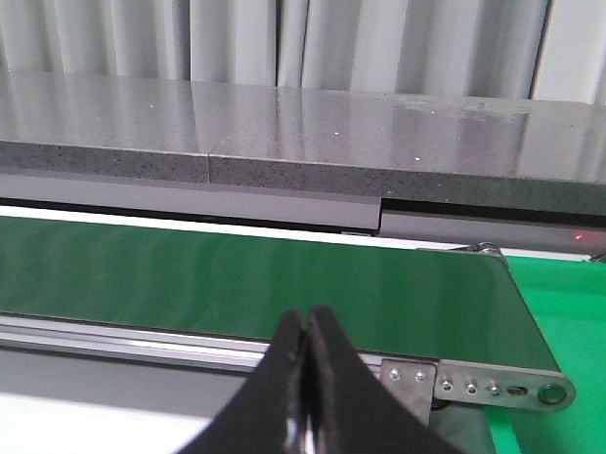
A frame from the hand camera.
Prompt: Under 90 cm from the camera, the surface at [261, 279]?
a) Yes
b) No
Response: a) Yes

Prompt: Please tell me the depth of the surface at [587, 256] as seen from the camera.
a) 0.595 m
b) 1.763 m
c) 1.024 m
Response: a) 0.595 m

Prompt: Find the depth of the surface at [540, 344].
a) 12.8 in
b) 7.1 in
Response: a) 12.8 in

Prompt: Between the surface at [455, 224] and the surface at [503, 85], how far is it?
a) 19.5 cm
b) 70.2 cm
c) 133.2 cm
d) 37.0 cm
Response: b) 70.2 cm

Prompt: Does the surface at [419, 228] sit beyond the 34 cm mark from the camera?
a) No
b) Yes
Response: b) Yes

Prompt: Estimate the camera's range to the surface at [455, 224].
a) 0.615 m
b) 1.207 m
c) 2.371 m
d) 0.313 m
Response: a) 0.615 m

